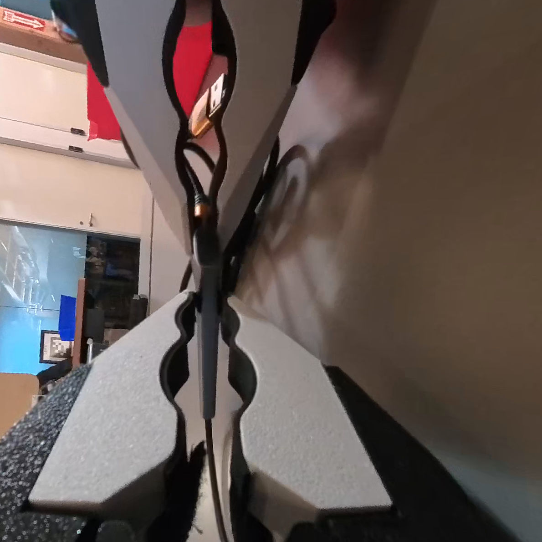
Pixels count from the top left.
Between the point at x=360, y=52 and the point at x=65, y=324, the one lying at greater depth is the point at x=65, y=324.
The point at x=536, y=229 sits deeper in the scene than the point at x=24, y=513, by four centimetres.
The point at x=360, y=52 lies at a distance from the point at x=24, y=513 of about seventeen centimetres.
The depth of the point at x=224, y=311 is thirteen centimetres.
The camera's distance to the point at x=328, y=428 comes out to eight centimetres.
The depth of the point at x=488, y=134 is ten centimetres.
The 3D distance between the point at x=536, y=229 and the point at x=224, y=311 comes to eight centimetres.
In the real scene, the point at x=65, y=324 and the point at x=488, y=134 are separated by two hundred thirteen centimetres, point to point.
